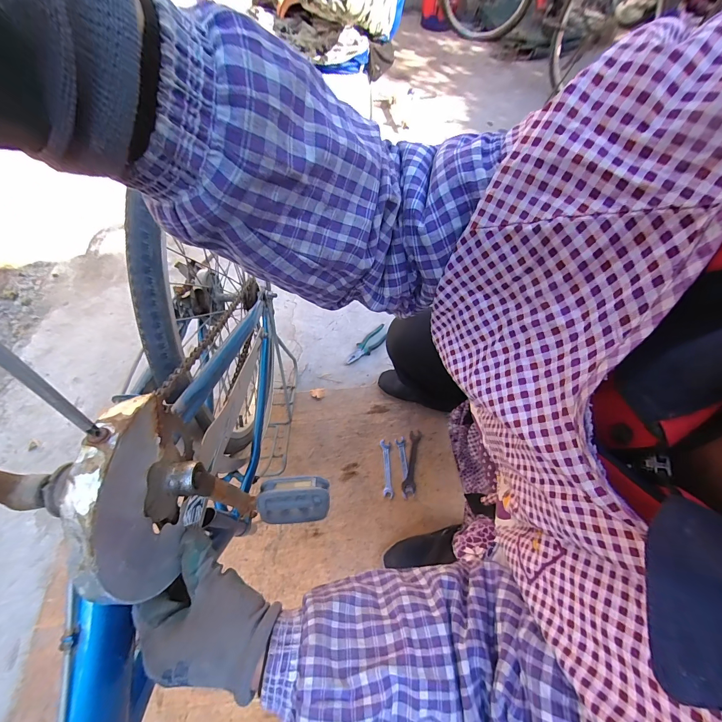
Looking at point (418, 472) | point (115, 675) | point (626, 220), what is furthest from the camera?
point (418, 472)

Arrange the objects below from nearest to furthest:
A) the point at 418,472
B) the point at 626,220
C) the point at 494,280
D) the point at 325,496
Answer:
the point at 626,220, the point at 494,280, the point at 325,496, the point at 418,472

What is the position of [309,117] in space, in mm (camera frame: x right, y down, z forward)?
(-26, -121, 156)

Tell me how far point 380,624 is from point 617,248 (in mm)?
316

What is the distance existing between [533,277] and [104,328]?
1.338m

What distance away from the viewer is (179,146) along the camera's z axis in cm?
13.1

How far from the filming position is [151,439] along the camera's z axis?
0.250 metres

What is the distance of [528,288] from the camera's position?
186 mm

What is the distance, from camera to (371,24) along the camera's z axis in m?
1.250

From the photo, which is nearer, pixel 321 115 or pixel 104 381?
pixel 321 115

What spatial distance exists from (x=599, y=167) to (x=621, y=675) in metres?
0.264

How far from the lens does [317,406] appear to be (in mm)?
915

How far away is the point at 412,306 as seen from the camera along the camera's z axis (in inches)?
11.37

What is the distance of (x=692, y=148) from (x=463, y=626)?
0.344 meters

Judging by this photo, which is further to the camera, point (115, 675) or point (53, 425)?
point (53, 425)

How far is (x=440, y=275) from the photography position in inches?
8.94

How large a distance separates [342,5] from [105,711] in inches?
69.99

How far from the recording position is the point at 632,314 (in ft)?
0.492

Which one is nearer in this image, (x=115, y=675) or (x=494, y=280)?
(x=494, y=280)

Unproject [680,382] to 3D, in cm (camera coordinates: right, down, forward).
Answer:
(13.8, 0.9, 13.6)

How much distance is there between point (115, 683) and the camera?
24.5cm

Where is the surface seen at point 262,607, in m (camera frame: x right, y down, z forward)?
(-0.085, 0.211, 0.270)

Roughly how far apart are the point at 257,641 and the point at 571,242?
0.351 m
